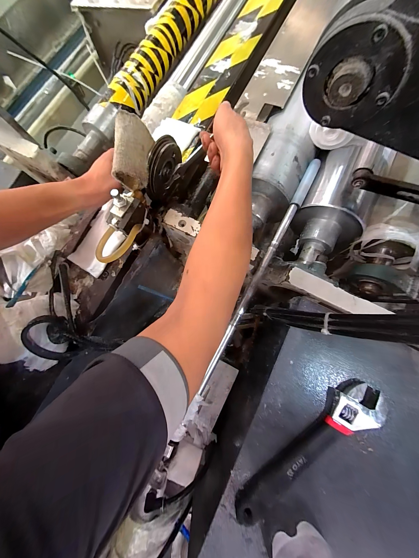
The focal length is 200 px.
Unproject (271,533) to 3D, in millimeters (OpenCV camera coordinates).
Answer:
(77, 317, 243)

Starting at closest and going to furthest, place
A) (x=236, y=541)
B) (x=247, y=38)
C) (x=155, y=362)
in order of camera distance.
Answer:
1. (x=155, y=362)
2. (x=236, y=541)
3. (x=247, y=38)

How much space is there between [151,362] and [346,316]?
0.20m

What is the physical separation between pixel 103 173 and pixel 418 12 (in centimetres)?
34.6

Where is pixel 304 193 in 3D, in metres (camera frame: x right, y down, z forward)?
(0.188, -0.170, 0.389)

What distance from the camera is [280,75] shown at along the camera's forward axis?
0.42 m

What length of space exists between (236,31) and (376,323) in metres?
0.69

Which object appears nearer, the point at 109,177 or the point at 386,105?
the point at 386,105

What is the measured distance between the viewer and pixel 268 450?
0.880 ft

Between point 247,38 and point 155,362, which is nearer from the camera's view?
point 155,362

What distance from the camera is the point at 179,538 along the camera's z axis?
59.6 centimetres

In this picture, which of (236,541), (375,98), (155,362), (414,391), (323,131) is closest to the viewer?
(155,362)

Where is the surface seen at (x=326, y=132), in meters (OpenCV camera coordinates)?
(0.222, -0.278, 0.370)

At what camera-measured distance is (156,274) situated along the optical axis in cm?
41.5

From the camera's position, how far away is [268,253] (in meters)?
0.37

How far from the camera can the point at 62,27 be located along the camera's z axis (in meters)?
0.70

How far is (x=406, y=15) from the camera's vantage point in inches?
5.10

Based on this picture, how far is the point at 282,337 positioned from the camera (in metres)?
0.31

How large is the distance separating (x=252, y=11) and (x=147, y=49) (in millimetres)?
265

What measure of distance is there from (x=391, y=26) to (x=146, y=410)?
0.31 meters

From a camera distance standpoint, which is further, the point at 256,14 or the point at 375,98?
the point at 256,14

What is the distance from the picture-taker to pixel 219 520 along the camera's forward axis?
0.25 meters

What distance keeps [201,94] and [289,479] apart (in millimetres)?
684
